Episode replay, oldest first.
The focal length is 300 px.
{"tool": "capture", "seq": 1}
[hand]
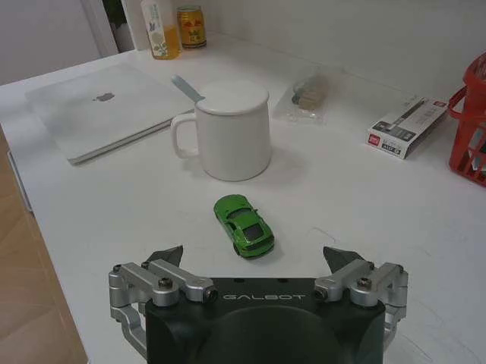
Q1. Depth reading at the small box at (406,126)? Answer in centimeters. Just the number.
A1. 40.0

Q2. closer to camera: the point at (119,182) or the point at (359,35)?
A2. point at (119,182)

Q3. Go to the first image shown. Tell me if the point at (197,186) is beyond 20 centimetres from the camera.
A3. yes

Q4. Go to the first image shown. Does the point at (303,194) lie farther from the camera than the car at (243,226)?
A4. yes

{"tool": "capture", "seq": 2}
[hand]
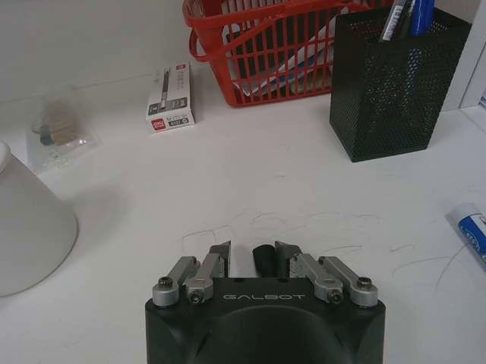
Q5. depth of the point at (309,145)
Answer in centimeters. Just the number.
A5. 31.0

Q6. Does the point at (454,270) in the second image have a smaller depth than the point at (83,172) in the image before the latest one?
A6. yes

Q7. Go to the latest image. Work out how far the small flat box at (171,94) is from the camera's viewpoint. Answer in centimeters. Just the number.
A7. 39.3

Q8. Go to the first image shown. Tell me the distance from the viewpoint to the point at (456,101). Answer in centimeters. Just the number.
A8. 34.4

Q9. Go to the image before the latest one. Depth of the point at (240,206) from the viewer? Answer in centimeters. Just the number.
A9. 31.1

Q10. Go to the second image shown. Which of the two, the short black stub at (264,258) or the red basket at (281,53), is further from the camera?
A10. red basket

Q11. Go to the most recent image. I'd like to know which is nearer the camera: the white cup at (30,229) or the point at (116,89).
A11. white cup at (30,229)

